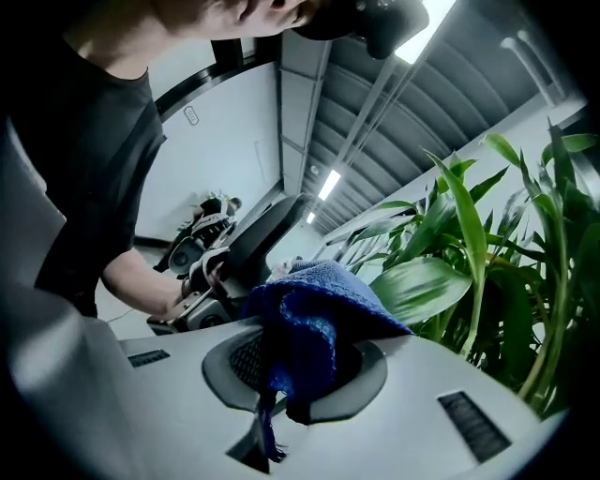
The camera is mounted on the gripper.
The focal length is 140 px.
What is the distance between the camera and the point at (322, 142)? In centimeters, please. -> 255.2 centimeters
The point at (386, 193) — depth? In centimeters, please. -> 251.1 centimeters
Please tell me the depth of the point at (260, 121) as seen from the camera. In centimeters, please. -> 231.2 centimeters
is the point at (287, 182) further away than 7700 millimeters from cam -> nope
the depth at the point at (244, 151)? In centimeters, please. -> 262.1 centimeters
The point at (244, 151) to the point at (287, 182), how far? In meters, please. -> 1.994 meters
